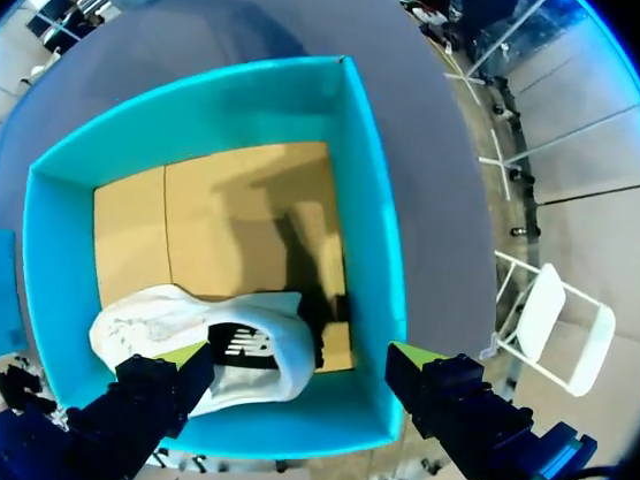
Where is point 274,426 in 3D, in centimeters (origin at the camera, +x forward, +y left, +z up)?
(16.0, 3.6, -15.8)

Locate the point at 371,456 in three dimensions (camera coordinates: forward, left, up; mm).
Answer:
(1013, -348, -1293)

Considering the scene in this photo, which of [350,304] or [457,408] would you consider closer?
[457,408]

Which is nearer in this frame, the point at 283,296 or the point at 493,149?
the point at 283,296

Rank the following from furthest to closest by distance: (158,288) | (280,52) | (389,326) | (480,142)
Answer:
(480,142)
(280,52)
(158,288)
(389,326)

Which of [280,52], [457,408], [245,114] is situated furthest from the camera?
[280,52]

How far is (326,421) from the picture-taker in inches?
6.51

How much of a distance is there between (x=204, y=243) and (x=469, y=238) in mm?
344

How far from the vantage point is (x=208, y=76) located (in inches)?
5.49

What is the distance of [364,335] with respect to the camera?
211 mm

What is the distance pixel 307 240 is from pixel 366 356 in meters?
0.139

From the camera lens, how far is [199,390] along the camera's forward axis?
83 millimetres

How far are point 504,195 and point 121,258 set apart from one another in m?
1.720

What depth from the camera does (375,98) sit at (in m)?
0.296

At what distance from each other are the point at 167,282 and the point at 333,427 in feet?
0.805

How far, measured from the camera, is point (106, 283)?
243 millimetres

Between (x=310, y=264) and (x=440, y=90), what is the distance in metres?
0.347

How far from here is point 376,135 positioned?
0.144 meters

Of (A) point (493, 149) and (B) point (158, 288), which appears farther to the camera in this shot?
(A) point (493, 149)

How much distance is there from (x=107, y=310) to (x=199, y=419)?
0.168 meters

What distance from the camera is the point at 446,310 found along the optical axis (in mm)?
285

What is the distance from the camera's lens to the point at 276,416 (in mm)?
177

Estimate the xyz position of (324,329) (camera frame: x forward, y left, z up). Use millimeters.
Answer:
(266, -6, -102)
